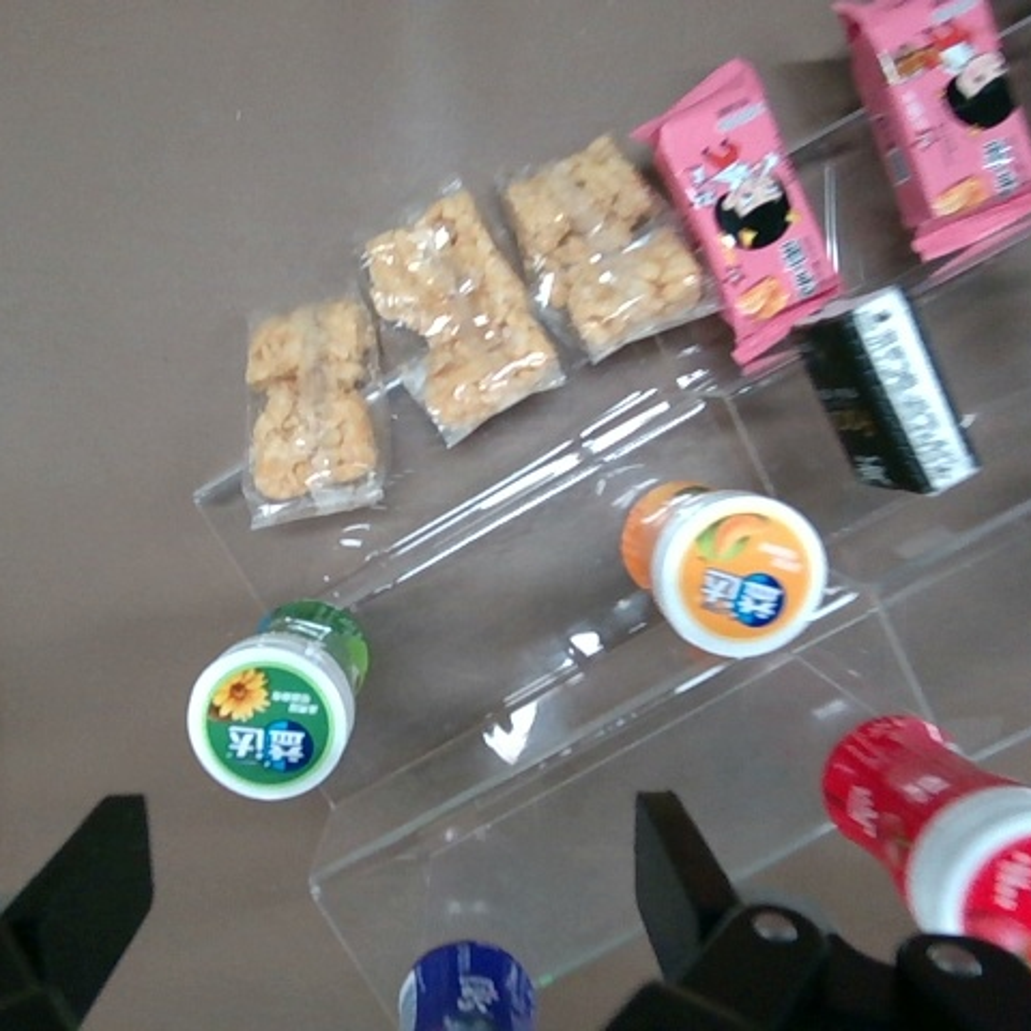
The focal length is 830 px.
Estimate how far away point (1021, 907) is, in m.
0.219
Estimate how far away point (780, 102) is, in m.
0.419
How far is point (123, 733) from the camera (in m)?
0.461
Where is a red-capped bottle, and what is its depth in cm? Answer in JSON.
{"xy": [980, 849], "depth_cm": 22.0}
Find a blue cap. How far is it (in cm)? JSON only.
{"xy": [467, 993], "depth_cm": 28.6}
